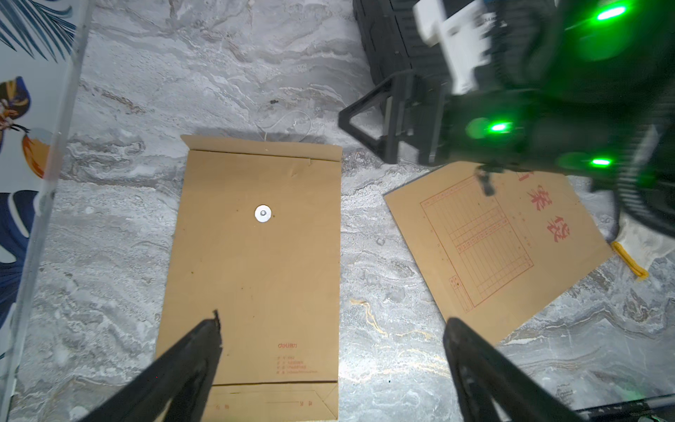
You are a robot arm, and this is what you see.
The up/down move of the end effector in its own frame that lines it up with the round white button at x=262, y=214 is 9 centimeters down.
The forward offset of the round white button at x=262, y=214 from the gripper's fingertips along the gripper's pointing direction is 25 centimeters.
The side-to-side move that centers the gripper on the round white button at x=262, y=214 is 11 centimeters left.
